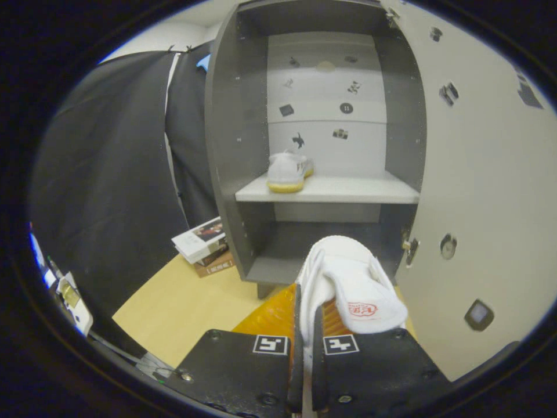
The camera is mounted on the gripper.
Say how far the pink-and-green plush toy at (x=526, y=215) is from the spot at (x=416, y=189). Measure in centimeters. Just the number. Pink-and-green plush toy not visible
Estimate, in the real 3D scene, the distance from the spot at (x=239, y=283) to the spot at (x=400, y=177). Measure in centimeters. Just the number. 57.2
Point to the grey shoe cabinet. (x=234, y=145)
